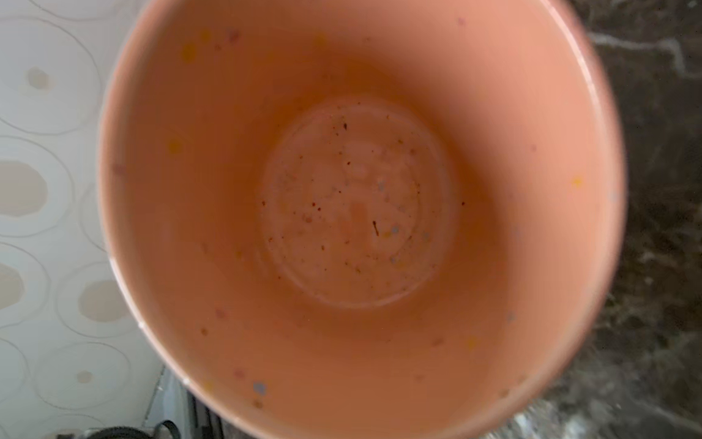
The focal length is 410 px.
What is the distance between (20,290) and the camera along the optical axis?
48.3 centimetres

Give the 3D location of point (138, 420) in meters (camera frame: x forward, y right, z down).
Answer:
(0.609, -0.303, 0.270)

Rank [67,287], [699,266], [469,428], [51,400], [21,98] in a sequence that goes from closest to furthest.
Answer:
1. [469,428]
2. [699,266]
3. [21,98]
4. [67,287]
5. [51,400]

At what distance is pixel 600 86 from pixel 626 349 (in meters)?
0.089

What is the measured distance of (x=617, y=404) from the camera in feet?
0.384

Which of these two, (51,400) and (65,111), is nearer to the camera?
(65,111)

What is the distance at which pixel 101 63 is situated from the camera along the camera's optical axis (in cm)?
43.1

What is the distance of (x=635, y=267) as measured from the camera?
0.396ft

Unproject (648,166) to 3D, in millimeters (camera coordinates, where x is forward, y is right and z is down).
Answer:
(124, 93, -15)

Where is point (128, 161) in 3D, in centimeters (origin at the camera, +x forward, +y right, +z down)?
(7.1, -3.7, -0.9)

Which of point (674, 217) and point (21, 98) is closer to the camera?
point (674, 217)

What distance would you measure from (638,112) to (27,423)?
0.707 m

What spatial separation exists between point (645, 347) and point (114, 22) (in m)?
0.497

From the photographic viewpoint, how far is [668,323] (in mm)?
111

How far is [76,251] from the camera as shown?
489mm

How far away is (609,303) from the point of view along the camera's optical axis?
125mm

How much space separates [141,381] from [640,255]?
63.0 cm

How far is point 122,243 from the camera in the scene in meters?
0.069

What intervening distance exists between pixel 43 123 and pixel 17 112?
22mm

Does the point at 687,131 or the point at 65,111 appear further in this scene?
the point at 65,111

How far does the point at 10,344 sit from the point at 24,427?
12.0cm

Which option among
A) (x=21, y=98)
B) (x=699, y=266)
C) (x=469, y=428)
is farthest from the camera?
(x=21, y=98)

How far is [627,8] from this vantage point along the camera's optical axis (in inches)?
5.51
